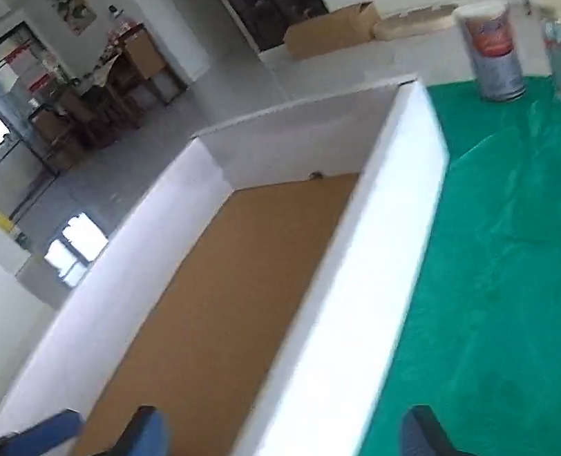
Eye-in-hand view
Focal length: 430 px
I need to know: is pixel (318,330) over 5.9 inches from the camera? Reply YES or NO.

YES

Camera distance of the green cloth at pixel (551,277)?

10.0 inches, roughly.

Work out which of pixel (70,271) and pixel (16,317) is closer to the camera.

The closer one is pixel (16,317).

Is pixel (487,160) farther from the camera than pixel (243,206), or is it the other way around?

Pixel (243,206) is farther.

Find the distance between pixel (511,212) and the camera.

Around 12.5 inches.

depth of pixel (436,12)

I'd estimate 91.6 inches.

